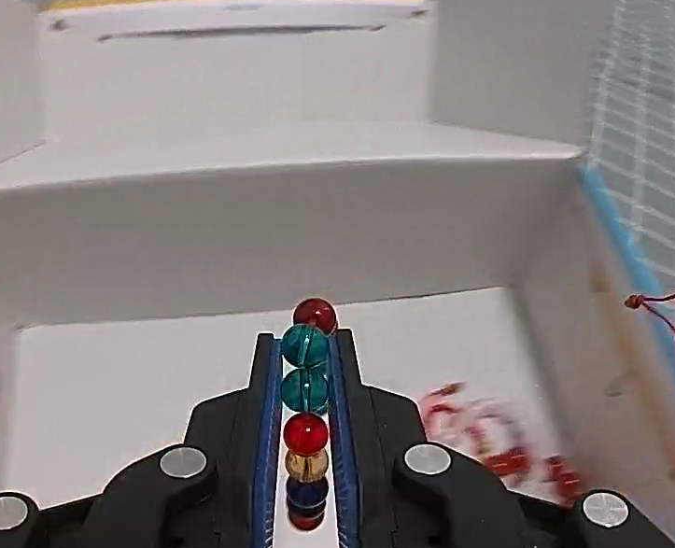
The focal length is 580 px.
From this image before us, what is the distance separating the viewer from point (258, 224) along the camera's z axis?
28.6cm

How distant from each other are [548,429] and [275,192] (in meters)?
0.21

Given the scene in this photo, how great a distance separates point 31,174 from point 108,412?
5.54 inches

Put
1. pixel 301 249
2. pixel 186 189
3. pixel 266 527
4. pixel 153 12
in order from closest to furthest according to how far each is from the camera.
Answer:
pixel 266 527, pixel 186 189, pixel 301 249, pixel 153 12

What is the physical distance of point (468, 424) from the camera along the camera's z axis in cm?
32.2

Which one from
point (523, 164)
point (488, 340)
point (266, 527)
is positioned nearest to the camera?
point (266, 527)

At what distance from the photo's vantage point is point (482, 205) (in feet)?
1.01

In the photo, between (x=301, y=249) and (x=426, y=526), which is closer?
(x=426, y=526)

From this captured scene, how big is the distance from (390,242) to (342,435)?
0.23 metres

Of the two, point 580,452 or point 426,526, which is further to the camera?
point 580,452

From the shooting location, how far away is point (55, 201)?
0.802 feet

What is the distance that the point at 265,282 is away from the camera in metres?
0.33

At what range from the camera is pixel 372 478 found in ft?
0.26

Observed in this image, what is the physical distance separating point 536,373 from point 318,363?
0.27 metres

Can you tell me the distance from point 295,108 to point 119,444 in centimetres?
30.9

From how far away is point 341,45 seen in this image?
0.47m

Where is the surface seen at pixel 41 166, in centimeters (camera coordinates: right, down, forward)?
(-14.2, -5.0, 24.7)

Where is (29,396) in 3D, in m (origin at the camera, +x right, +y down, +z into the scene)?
(-0.178, 0.076, 0.297)

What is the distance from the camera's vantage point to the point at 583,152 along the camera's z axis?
0.29 meters

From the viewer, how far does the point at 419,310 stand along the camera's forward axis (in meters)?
0.37

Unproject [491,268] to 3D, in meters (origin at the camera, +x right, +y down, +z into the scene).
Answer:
(0.099, -0.003, 0.360)

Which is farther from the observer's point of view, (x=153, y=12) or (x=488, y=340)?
(x=153, y=12)

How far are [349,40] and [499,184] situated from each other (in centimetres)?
24.1
